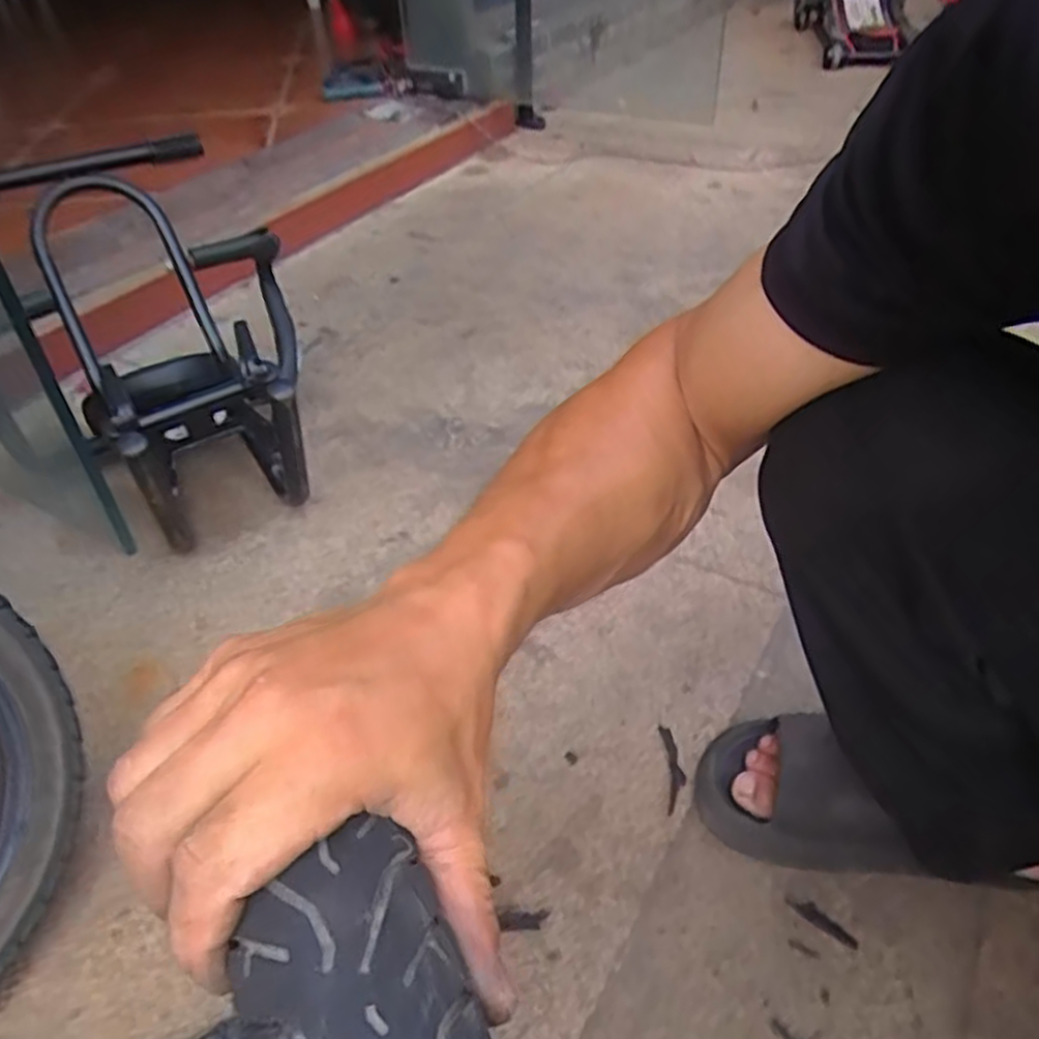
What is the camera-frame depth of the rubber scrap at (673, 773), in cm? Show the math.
Opposite edges: (661, 725), (671, 816)
Actual span parallel to the image plane ~ 7.3 cm
Span in pixels = sqrt((671 - 661)**2 + (816 - 725)**2) = 92 px
Focal length ~ 800 px
Distance = focal length * actual span / span in pixels = 800 * 7.3 / 92 = 63.5 cm
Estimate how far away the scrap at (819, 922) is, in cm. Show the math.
Opposite edges: (791, 897), (853, 950)
Actual span parallel to the image plane ~ 5.6 cm
Span in pixels = sqrt((853 - 791)**2 + (950 - 897)**2) = 82 px
Distance = focal length * actual span / span in pixels = 800 * 5.6 / 82 = 54.6 cm
